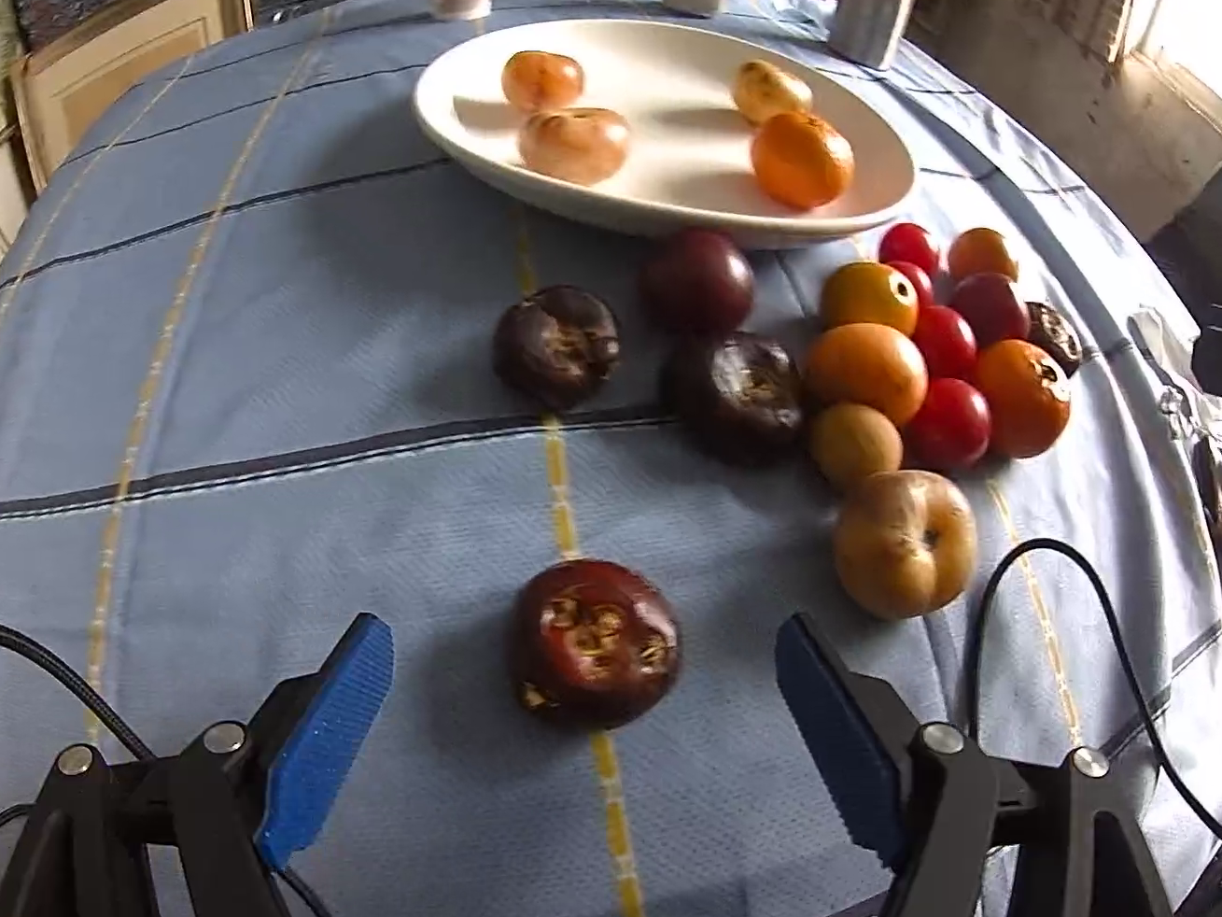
### If a hook dragged the small orange at (801,158) horizontally until it reached the nearer side edge of the picture, would it move left or right?
right

### In pixel coordinates with the origin at the top-left and y increasing downward, which has the larger y value: the small orange at (801,158) or the dark wrinkled fruit at (593,630)?
the dark wrinkled fruit

### Which direction, left or right in the image, do you nudge the dark wrinkled fruit at (593,630) to move it farther from the small orange at (801,158)?
left

